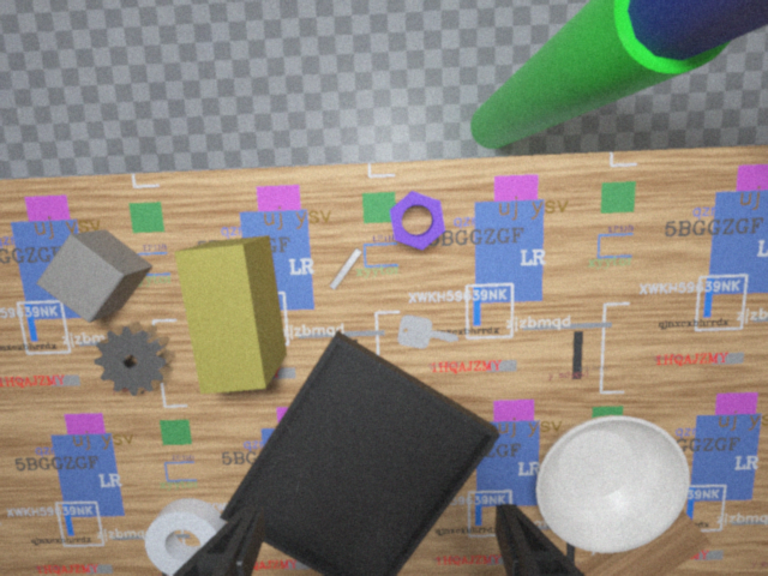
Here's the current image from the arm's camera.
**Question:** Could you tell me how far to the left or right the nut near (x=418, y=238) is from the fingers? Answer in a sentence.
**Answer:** The left/right gap between the gripper fingers and the nut near (x=418, y=238) measures 0.9 inches right.

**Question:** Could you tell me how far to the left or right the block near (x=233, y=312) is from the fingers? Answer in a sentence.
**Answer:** The left/right gap between the gripper fingers and the block near (x=233, y=312) measures 4.1 inches left.

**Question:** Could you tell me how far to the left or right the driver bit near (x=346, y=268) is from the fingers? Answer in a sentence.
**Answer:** The left/right gap between the gripper fingers and the driver bit near (x=346, y=268) measures 1.3 inches left.

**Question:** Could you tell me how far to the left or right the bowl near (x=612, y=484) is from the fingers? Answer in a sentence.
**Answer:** The left/right gap between the gripper fingers and the bowl near (x=612, y=484) measures 7.7 inches right.

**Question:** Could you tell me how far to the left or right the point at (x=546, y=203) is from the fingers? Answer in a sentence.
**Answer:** The left/right gap between the gripper fingers and the point at (x=546, y=203) measures 4.9 inches right.

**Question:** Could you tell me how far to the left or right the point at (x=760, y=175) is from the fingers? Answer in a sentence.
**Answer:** The left/right gap between the gripper fingers and the point at (x=760, y=175) measures 11.3 inches right.

